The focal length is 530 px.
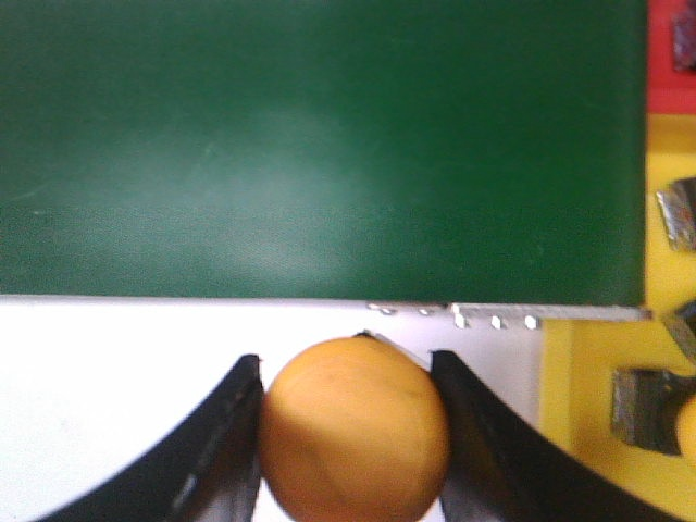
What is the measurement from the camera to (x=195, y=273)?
0.730ft

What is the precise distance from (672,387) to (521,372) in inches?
2.71

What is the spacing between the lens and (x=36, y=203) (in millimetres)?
228

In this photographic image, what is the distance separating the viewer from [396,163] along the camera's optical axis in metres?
0.223

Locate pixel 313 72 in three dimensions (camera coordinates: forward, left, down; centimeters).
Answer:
(22.8, 1.3, -7.5)

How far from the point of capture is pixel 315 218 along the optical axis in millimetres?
223

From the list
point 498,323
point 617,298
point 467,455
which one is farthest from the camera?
point 498,323

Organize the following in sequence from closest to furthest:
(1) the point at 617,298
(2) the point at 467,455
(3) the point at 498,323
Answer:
(2) the point at 467,455, (1) the point at 617,298, (3) the point at 498,323

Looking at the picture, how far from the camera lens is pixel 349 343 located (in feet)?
0.339

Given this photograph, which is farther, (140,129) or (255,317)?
(255,317)

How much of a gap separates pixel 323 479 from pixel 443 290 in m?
0.135

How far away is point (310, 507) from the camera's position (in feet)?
0.297

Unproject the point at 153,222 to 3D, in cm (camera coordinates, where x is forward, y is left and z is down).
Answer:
(22.5, 8.0, -1.1)

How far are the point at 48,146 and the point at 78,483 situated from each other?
0.179 meters

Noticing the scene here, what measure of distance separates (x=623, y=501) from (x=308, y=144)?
0.605ft

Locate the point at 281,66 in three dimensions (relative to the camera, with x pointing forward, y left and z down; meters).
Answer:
(0.229, 0.027, -0.077)

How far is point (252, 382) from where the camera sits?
99mm

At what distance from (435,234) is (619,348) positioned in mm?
132

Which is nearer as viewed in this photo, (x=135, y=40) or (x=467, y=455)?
(x=467, y=455)

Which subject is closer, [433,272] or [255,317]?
[433,272]

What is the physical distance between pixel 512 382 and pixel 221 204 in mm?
174

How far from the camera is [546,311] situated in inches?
8.44

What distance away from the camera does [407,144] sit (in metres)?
0.223
